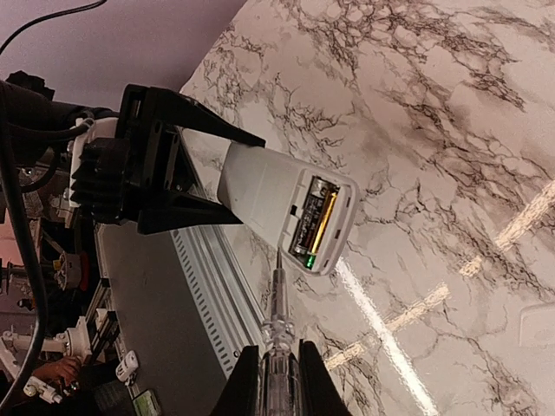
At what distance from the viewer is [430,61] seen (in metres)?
0.27

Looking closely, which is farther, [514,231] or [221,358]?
[221,358]

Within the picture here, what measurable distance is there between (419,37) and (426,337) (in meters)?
0.33

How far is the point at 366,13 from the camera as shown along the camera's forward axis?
1.091 feet

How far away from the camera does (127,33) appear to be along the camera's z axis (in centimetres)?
53.2

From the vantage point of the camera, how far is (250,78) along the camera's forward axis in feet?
1.54

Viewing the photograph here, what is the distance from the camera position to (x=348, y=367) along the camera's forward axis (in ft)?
0.94

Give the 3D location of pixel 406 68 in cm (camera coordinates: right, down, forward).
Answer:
(15.3, -15.6, 29.0)

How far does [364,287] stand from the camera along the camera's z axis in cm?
29.3

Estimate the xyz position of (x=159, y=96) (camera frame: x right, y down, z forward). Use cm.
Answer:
(-7.2, -7.1, 17.6)

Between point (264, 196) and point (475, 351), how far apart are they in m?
0.23

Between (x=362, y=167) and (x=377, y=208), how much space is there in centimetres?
4.9

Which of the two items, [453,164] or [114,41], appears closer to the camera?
[453,164]

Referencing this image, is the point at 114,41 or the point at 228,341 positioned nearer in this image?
the point at 228,341

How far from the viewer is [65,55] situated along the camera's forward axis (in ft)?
1.67

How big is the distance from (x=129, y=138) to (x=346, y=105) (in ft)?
0.83

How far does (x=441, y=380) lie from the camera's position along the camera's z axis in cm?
21.8
